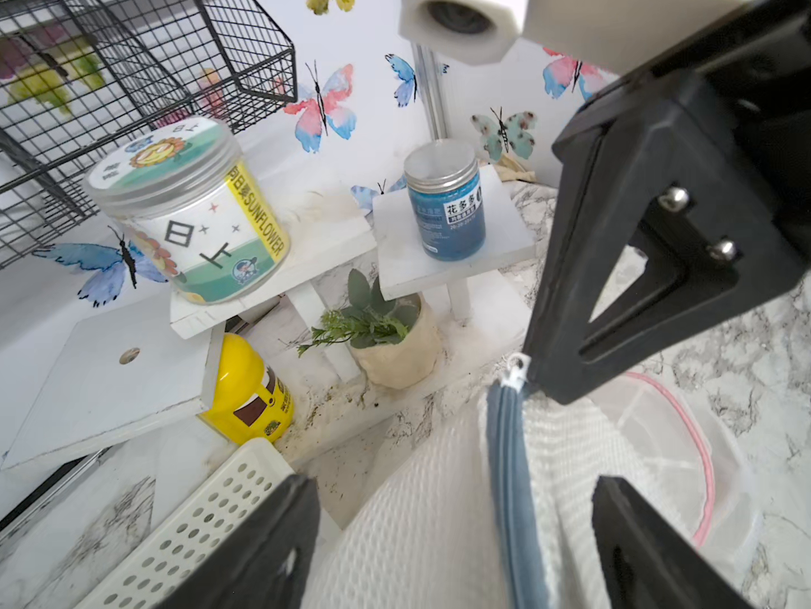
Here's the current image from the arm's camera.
> sideways move needed to align with the jar at <175, 186>? I need it in cm.
15.4 to the left
> sideways move needed to align with the white perforated basket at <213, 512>? I need it in cm.
21.9 to the left
> Per the end effector's camera, does it need to go up or down to point at the white perforated basket?
down
> What is the depth gap between the gripper fingertips and the jar at <175, 186>, along the approach direction only? I need it in cm.
14.8
> how far forward along the gripper's axis is the white perforated basket relative to the finger tips
I need it in cm.
15.6
